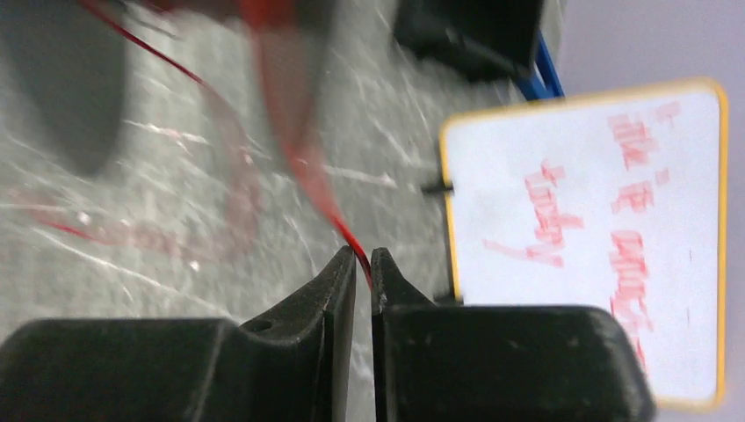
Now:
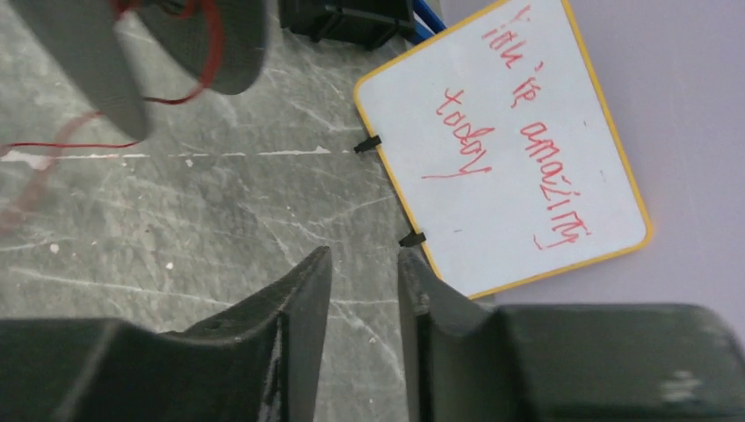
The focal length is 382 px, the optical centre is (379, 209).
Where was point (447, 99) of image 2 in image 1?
[541, 171]
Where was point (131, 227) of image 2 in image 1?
[168, 214]
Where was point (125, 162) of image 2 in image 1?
[182, 141]
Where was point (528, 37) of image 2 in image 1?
[661, 137]
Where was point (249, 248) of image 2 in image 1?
[281, 266]
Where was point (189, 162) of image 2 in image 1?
[248, 158]
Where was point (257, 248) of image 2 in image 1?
[289, 268]
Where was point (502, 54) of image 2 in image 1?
[622, 145]
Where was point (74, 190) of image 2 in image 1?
[121, 158]
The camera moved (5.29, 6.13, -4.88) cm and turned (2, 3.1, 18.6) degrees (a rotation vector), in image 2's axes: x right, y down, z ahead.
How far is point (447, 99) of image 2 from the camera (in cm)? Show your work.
Match in image 1: (541, 171)
Lens distortion: small
Without the rotation = (541, 171) rotated by (-2, -3.1, -18.6) degrees = (499, 140)
Shift in x = 499 - 447 = 52 px
Pixels from centre = 499 - 379 = 120 px
Depth = (focal length · move right - pixels from centre · move ahead) / shift = (382 · 5.29 - 120 · (-4.88)) / 52 = (2020.78 - (-585.6)) / 52 = 2606.38 / 52 = 50.1 cm
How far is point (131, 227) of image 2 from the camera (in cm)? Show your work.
Match in image 1: (168, 214)
Lens distortion: small
Without the rotation = (168, 214) rotated by (-2, -3.1, -18.6) degrees = (155, 300)
Shift in y = 300 - 227 = 73 px
Pixels from centre = 300 - 209 = 91 px
Depth = (focal length · move down - pixels from centre · move ahead) / shift = (382 · 6.13 - 91 · (-4.88)) / 73 = (2341.66 - (-444.08)) / 73 = 2785.74 / 73 = 38.2 cm
